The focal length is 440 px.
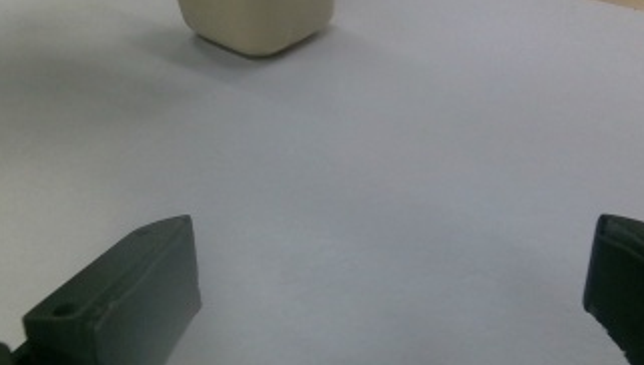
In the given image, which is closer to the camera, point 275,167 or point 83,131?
point 275,167

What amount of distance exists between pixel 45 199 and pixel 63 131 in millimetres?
49

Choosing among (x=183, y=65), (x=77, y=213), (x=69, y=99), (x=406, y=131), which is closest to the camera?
(x=77, y=213)

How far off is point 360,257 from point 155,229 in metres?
0.090

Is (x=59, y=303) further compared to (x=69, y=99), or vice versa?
(x=69, y=99)

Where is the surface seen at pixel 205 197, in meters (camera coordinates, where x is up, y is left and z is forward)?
(-0.007, 0.049, 0.188)

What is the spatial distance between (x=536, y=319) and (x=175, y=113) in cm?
19.4

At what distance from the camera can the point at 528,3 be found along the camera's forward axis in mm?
332

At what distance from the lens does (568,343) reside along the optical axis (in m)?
0.133

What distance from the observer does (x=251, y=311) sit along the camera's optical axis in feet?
0.483

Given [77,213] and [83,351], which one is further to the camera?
[77,213]

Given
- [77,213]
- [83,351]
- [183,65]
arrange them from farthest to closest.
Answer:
[183,65]
[77,213]
[83,351]

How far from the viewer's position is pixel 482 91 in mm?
242

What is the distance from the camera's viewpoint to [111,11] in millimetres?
332

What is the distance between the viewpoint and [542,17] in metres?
0.314

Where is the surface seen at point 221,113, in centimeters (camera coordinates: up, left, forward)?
(3.6, 5.2, 23.3)

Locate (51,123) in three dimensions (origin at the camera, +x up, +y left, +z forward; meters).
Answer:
(0.030, 0.137, 0.232)

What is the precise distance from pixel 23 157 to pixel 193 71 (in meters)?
0.099

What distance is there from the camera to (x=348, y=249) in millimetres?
164

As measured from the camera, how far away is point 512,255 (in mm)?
159

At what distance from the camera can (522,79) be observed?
0.822 ft

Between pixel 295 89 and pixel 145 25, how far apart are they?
136 mm
